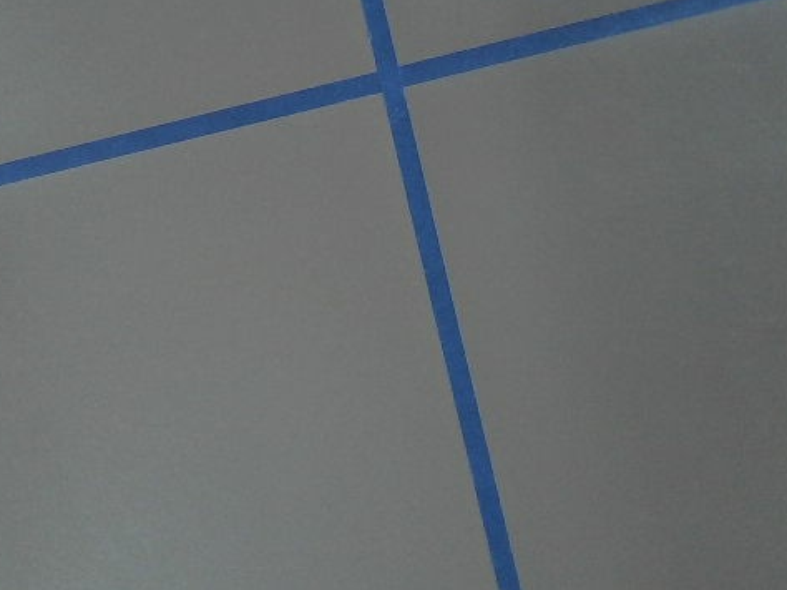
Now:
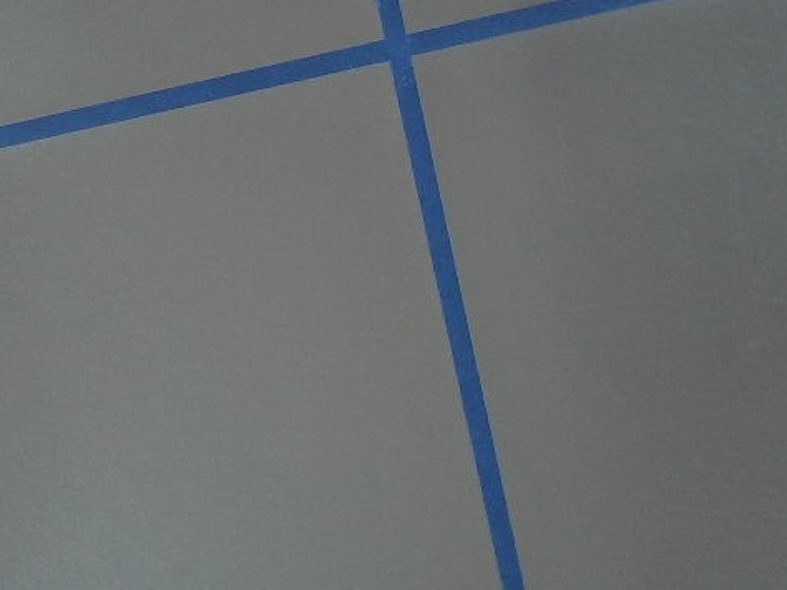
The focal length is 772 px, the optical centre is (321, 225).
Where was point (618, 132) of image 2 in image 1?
[609, 158]
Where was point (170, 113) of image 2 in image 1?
[168, 148]
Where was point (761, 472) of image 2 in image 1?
[758, 493]
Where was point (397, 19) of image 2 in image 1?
[389, 51]
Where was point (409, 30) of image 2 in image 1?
[400, 62]
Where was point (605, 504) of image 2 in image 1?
[603, 526]
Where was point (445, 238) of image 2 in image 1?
[440, 265]
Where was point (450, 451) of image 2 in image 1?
[449, 475]
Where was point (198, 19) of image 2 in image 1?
[194, 55]
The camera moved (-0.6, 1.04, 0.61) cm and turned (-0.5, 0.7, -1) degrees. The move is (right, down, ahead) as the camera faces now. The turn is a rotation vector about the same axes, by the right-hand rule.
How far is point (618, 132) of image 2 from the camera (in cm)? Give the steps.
Match in image 1: (609, 158)
Lens distortion: small
Corrected for the turn = (609, 158) rotated by (0.5, -0.7, 1) degrees = (600, 156)
Parallax in y = 156 - 132 = 24 px
Pixels from centre = 156 - 225 = -69 px
Depth = (focal length · move down - pixels from centre · move ahead) / parallax = (772 · 1.04 - (-69) · 0.61) / 24 = (802.88 - (-42.09)) / 24 = 844.97 / 24 = 35.2 cm
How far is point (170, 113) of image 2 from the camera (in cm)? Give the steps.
Match in image 1: (168, 148)
Lens distortion: small
Corrected for the turn = (168, 148) rotated by (0.5, -0.7, 1) degrees = (159, 138)
Parallax in y = 138 - 113 = 25 px
Pixels from centre = 138 - 225 = -87 px
Depth = (focal length · move down - pixels from centre · move ahead) / parallax = (772 · 1.04 - (-87) · 0.61) / 25 = (802.88 - (-53.07)) / 25 = 855.95 / 25 = 34.2 cm
